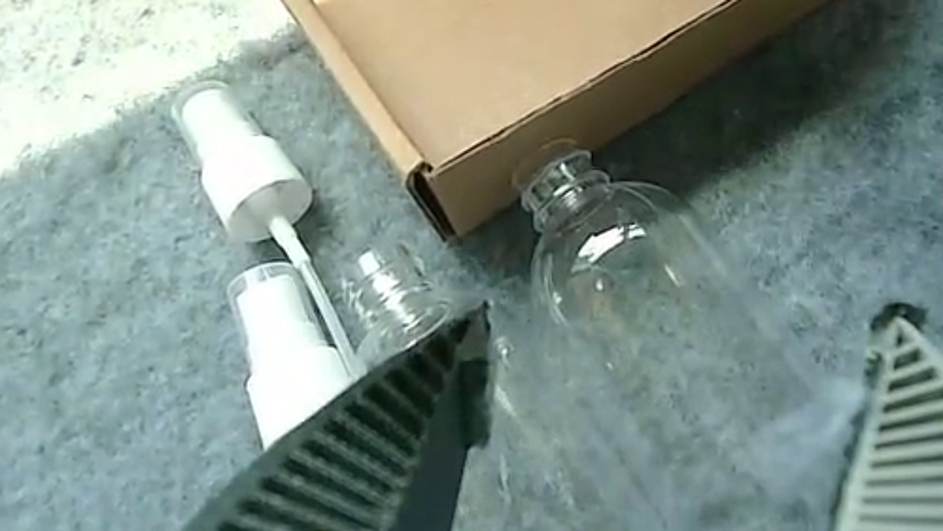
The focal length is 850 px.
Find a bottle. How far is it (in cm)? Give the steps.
Pixel: (732, 435)
Opposite edges: (609, 445), (765, 325)
Size in the image = √((765 - 609)² + (445 - 325)²) = 197 px
Real size ≈ 4.5 cm
Distance from the camera = focal length × real size / size in the image = 850 × 4.5 / 197 = 19.4 cm
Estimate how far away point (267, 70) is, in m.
0.240
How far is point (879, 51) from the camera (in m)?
0.215
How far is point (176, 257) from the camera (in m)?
0.223
